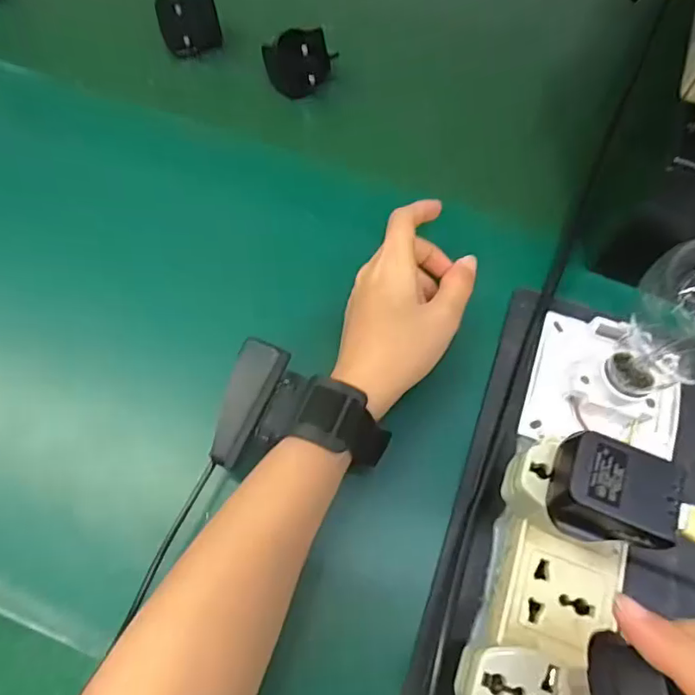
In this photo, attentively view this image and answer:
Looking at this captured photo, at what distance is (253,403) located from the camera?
0.278 m

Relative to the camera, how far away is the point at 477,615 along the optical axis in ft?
0.886

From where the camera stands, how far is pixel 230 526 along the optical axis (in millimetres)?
246

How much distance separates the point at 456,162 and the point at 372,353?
0.286m

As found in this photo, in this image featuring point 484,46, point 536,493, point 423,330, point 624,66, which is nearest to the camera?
point 536,493

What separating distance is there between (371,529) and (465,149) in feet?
1.142

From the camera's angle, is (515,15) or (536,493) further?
(515,15)

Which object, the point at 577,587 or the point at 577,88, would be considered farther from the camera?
the point at 577,88

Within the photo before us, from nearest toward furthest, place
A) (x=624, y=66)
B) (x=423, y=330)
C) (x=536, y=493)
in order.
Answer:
(x=536, y=493) → (x=423, y=330) → (x=624, y=66)

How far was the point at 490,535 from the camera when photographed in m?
0.287

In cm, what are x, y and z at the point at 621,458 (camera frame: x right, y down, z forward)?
(11.7, 4.8, 22.4)

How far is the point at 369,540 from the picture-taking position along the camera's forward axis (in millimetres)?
313

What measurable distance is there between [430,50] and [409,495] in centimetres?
39.4

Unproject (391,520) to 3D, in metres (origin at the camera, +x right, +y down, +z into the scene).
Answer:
(0.027, 0.106, 0.319)

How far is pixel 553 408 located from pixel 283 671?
0.210 meters

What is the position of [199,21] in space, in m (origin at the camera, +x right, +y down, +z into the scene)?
(-0.124, -0.273, 0.437)

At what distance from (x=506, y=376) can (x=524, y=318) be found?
4.4cm

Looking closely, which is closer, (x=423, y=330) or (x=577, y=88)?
(x=423, y=330)

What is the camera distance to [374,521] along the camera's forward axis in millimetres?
318

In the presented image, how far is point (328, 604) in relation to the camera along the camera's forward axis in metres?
0.292

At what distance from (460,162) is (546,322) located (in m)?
0.209

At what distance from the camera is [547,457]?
0.247 m

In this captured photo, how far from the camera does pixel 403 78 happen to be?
0.484 meters
